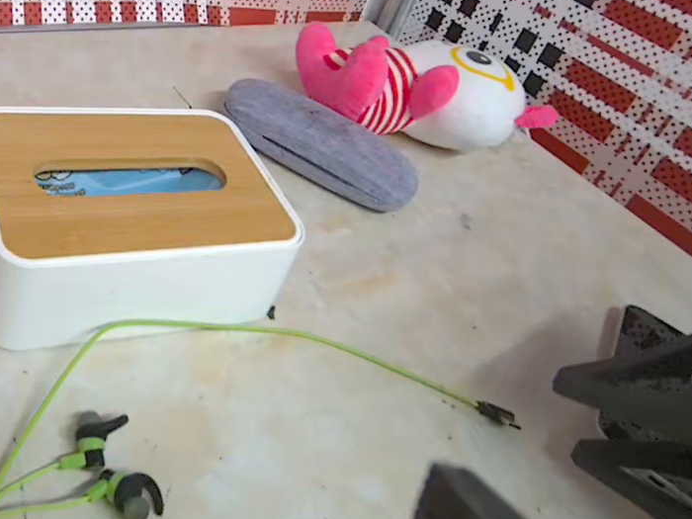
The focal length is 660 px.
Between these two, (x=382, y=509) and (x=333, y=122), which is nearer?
(x=382, y=509)

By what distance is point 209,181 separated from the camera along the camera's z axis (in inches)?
15.79

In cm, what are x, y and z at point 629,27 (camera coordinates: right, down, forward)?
(26.4, -22.0, 75.3)

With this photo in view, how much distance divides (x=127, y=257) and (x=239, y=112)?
0.766 ft

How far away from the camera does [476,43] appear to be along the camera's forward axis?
0.86m

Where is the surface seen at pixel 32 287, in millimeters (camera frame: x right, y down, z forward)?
(-144, 16, 296)

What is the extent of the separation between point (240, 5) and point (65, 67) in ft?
0.95

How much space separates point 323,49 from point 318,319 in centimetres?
25.2

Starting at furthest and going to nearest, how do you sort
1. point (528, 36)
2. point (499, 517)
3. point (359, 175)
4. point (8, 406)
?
point (528, 36) > point (359, 175) > point (8, 406) > point (499, 517)

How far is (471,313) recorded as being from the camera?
0.51 meters

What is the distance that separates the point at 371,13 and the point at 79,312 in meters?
0.68

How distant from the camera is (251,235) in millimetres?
371

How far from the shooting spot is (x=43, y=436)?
302 millimetres

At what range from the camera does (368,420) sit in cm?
40.5

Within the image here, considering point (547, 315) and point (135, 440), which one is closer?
point (135, 440)

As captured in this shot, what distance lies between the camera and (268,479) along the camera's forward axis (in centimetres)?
34.8

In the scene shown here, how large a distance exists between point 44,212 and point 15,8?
35.1 centimetres

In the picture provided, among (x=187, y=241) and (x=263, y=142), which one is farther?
(x=263, y=142)

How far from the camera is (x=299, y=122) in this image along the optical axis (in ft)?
1.74

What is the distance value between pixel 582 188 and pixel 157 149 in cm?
46.3

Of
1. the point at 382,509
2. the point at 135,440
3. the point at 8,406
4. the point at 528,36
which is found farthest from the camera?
the point at 528,36

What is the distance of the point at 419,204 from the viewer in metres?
0.59

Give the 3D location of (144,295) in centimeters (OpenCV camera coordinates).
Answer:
(-10.2, 1.9, 34.1)
